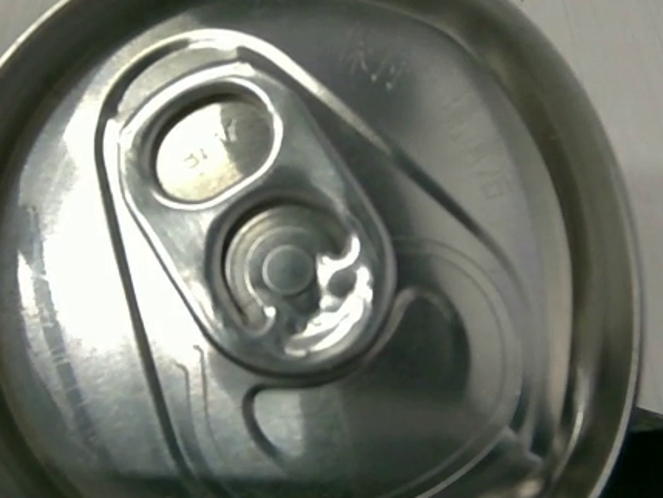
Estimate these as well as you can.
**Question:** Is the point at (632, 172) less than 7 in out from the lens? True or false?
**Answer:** False

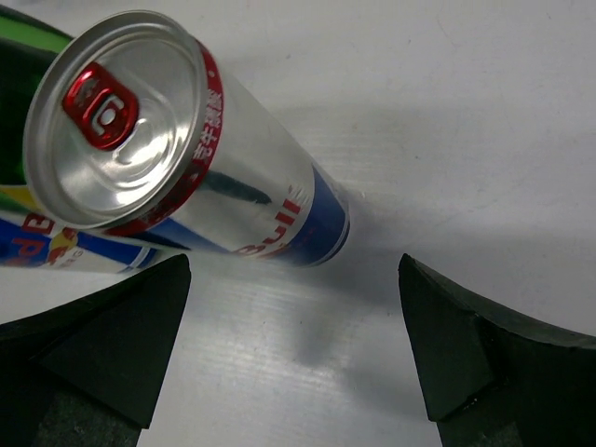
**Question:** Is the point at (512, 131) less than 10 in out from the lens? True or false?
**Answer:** True

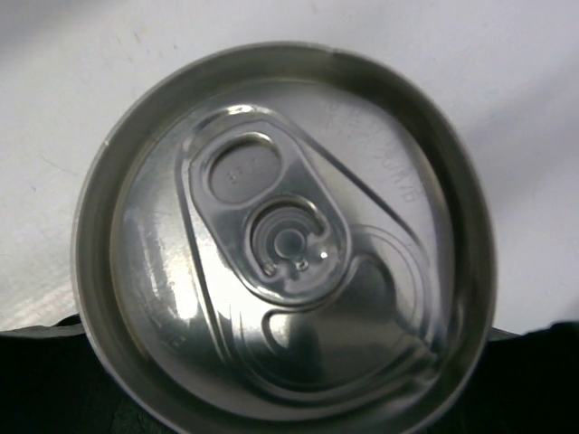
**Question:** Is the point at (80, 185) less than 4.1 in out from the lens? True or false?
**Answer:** False

